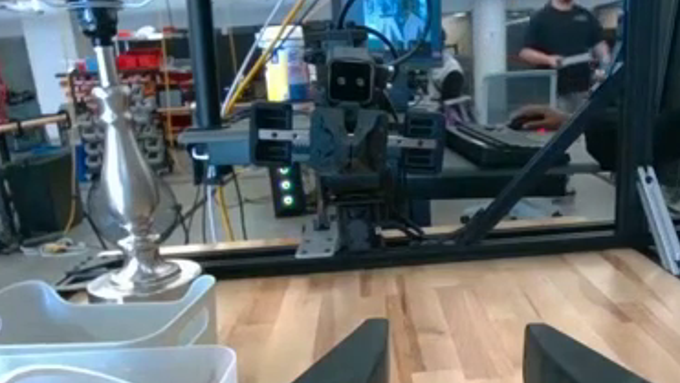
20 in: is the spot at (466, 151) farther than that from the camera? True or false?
true
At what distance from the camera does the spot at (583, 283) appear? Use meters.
roughly 0.531 m
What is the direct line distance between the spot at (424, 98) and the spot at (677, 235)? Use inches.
roughly 14.1 in
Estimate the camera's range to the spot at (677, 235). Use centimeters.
roughly 67.5 cm
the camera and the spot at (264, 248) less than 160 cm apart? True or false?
true
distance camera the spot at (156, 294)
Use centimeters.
roughly 59.5 cm
